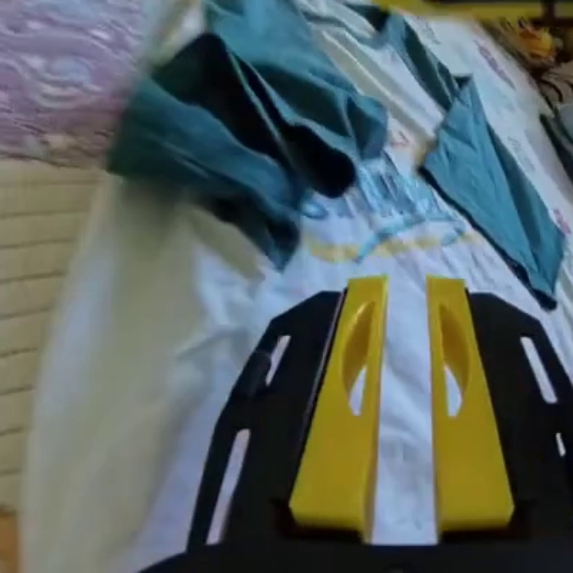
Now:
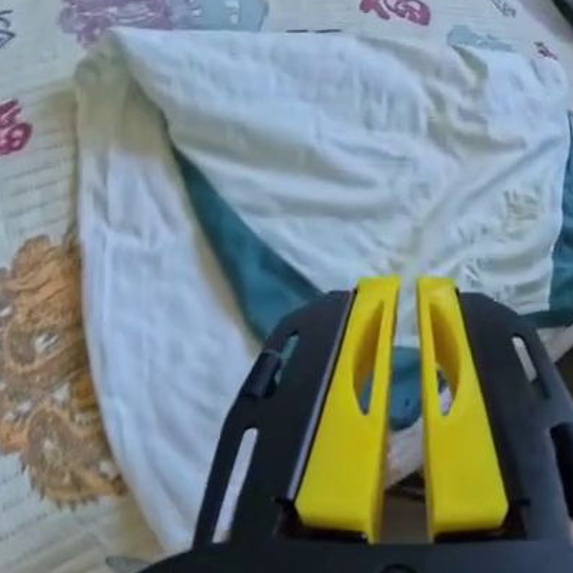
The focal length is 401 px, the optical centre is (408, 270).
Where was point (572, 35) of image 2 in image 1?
out of view
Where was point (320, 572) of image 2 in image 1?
on the gripper
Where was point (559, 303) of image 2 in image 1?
out of view
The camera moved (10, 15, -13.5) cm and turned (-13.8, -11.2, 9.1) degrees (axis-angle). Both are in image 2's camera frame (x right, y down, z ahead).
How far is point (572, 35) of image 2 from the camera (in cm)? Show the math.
In image 1: out of view, so can't triangulate
Depth ≈ 90.3 cm
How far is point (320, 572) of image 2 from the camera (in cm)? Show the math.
In image 1: it moves with the camera, so can't triangulate
Depth ≈ 4.7 cm
